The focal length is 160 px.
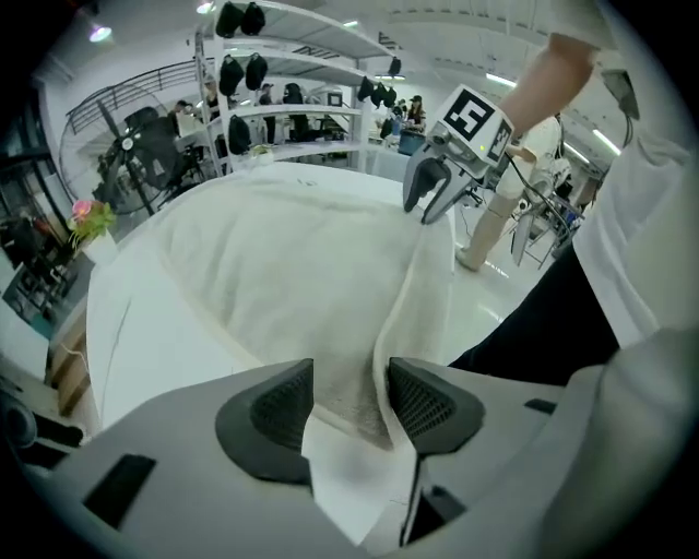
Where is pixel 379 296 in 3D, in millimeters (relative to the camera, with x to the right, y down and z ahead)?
(29, 17, 162)

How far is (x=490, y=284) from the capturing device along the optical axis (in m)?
1.308

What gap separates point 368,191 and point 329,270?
0.847ft

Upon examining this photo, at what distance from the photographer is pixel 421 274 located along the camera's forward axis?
186 millimetres

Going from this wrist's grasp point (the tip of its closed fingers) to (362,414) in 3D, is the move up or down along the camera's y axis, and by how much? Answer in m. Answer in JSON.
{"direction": "down", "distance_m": 0.042}

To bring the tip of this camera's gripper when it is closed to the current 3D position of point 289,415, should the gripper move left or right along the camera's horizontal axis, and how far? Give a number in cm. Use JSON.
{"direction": "left", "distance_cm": 3.7}

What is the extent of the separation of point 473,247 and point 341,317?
170.7 cm

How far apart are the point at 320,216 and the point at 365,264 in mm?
129

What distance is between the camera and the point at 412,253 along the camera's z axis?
20.9cm

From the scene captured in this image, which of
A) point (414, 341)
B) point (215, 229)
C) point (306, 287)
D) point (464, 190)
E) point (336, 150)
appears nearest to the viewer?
point (414, 341)

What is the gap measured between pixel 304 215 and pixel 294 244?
79 millimetres

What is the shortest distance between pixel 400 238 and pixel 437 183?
154mm

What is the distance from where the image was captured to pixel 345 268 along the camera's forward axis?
0.184 meters

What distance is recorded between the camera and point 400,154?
1.317m

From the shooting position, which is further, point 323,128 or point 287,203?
point 323,128

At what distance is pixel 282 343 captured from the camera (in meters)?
0.124

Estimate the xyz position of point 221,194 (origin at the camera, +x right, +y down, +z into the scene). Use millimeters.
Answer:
(-324, -212, 324)

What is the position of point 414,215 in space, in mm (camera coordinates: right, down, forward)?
(118, -117, 281)

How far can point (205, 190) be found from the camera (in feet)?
1.154

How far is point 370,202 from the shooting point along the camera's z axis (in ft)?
1.000

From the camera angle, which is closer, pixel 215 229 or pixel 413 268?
pixel 413 268

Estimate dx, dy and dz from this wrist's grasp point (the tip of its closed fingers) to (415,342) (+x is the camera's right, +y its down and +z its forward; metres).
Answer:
(0.049, 0.002, 0.024)

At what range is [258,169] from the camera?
1.503 ft

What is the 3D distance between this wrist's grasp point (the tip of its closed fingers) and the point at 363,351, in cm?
1.7

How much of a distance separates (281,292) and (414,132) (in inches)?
72.39

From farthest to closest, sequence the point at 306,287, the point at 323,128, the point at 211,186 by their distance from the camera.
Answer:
the point at 323,128 → the point at 211,186 → the point at 306,287

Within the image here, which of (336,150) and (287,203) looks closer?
(287,203)
